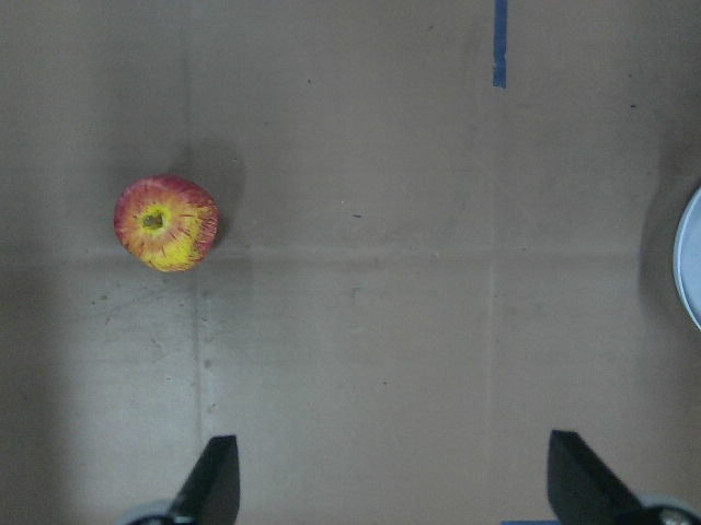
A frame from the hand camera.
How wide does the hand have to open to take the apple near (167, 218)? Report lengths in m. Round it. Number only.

0.07

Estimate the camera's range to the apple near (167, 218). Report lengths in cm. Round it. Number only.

35

